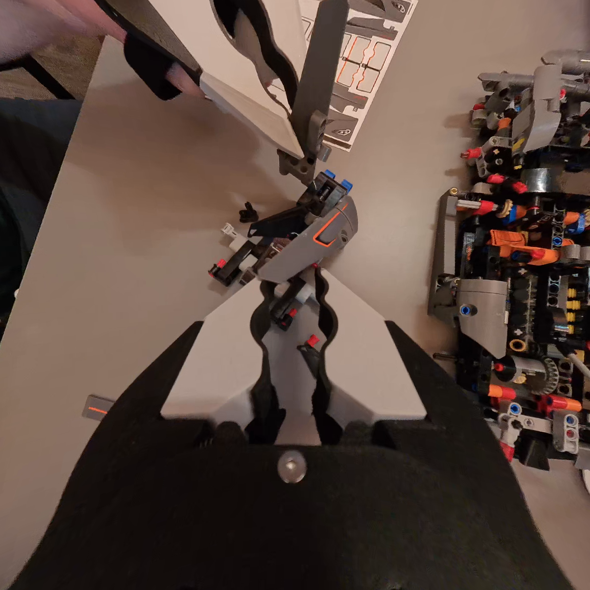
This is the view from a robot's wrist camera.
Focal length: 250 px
> Find the distance between the small sub-assembly at column 306, row 245 and pixel column 119, row 391. Answer in cm.
18.8 cm
> Need depth of the small sub-assembly at column 306, row 245 from the camera. Answer in cm.
14.7 cm
> Does the camera see pixel column 17, row 110 from a shorter distance than pixel column 239, row 1? Write 1 for yes and 0 for no.
0
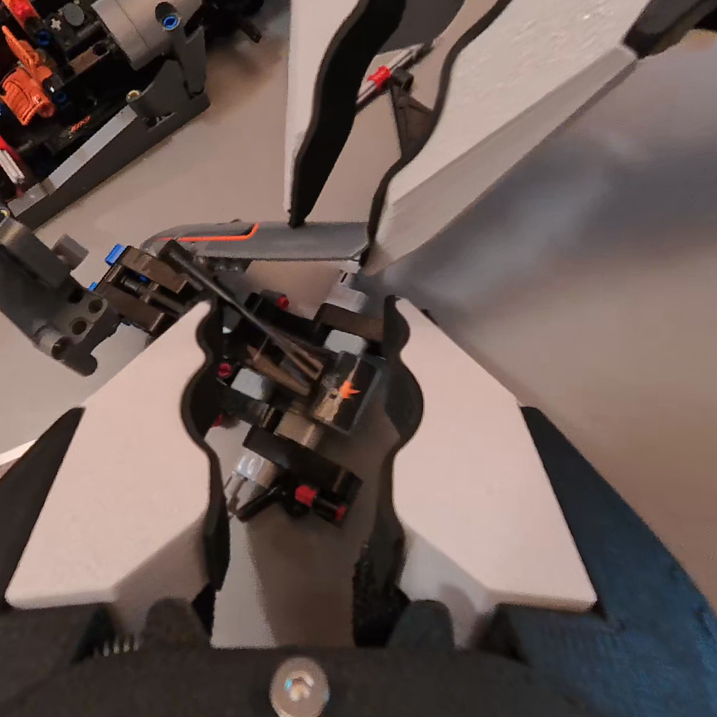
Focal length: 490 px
> Find the distance between the small black sub-assembly at column 288, row 399 and pixel column 38, row 134. Answer in cm.
16.1 cm
> Need depth of the small black sub-assembly at column 288, row 399 from the camera. Answer in cm.
15.2 cm
> Does the camera see pixel column 109, row 699 from a shorter distance than pixel column 106, row 372? Write 1 for yes and 0 for no.
1
